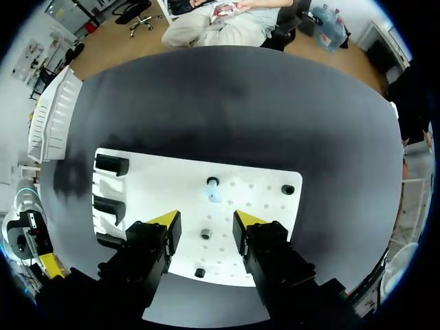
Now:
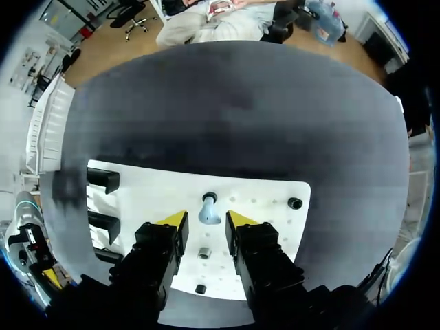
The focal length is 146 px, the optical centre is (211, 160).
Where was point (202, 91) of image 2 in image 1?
[208, 89]
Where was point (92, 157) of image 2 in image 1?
[100, 146]
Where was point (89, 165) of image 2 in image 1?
[98, 152]
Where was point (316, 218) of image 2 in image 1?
[308, 206]
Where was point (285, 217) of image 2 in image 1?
[279, 202]
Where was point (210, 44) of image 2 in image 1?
[214, 48]
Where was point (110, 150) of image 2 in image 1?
[118, 139]
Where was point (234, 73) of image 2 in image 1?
[236, 74]
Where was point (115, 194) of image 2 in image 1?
[123, 179]
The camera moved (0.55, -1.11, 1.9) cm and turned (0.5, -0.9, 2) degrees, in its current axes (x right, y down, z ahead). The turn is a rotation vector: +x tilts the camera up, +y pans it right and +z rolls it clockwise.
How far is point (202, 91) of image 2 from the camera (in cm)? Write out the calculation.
Match in image 1: (208, 89)
Lens distortion: too large to triangulate
Depth ≈ 15.4 cm
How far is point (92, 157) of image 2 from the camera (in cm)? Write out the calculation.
Match in image 1: (100, 146)
Lens distortion: too large to triangulate
Depth ≈ 17.9 cm
